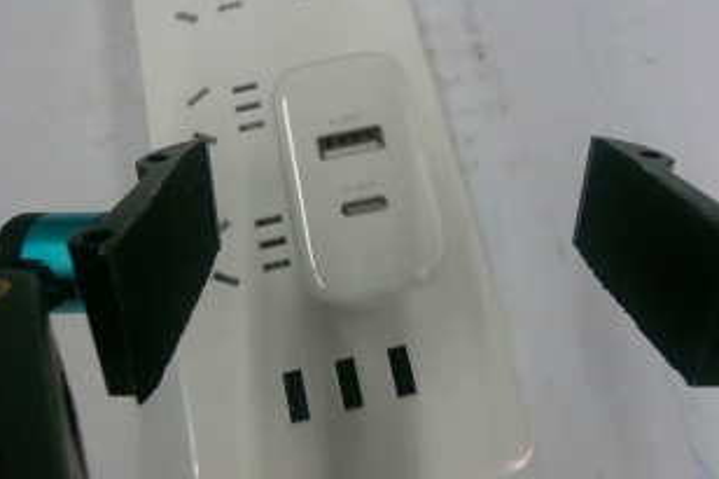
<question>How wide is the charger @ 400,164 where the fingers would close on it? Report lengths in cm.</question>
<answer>3.8</answer>
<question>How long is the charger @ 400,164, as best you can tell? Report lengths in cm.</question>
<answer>7.2</answer>
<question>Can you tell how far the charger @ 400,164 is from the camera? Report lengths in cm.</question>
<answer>14.5</answer>
